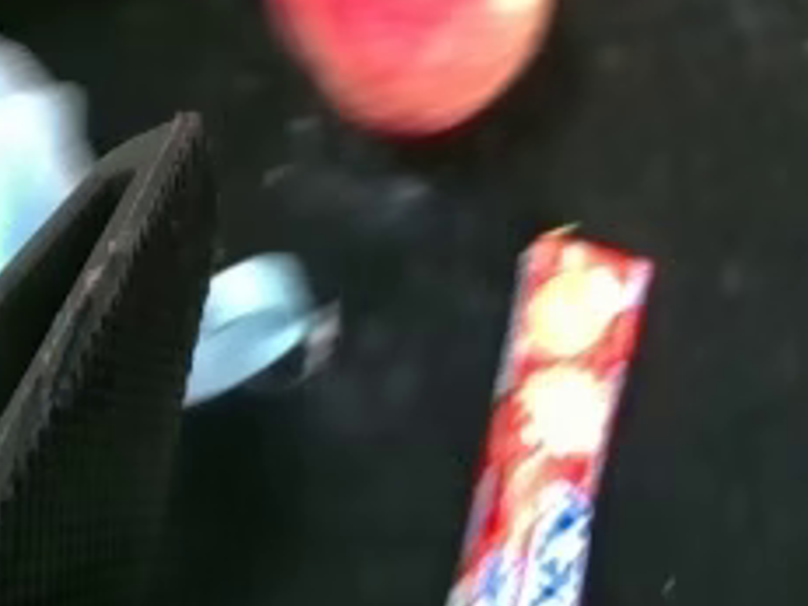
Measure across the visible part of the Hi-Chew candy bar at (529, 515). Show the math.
Physical size: about 2.8 cm
Endpoints: (473, 503), (589, 529)
Size in the image = sqrt((589 - 473)^2 + (529 - 503)^2) = 119 px
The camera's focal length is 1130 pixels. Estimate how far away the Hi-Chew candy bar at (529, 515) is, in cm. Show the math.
Distance = focal length * physical size / size in the image = 1130 * 2.8 / 119 = 26.6 cm
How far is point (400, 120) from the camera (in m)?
0.279
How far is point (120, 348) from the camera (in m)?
0.097
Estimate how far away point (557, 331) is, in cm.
28.3
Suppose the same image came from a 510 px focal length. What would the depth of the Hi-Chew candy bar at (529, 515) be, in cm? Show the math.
Distance = focal length * physical size / size in the image = 510 * 2.8 / 119 = 12.0 cm
